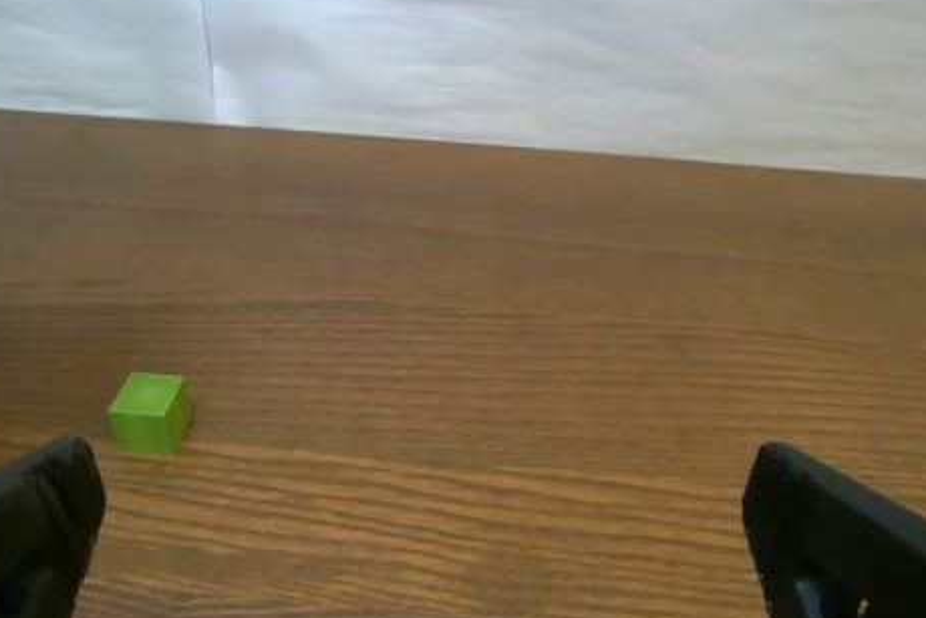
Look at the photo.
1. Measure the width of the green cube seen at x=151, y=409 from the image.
A gripper closing on the green cube seen at x=151, y=409 needs an opening of about 37 millimetres.
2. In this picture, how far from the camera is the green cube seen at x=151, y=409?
The camera is separated from the green cube seen at x=151, y=409 by 302 millimetres.
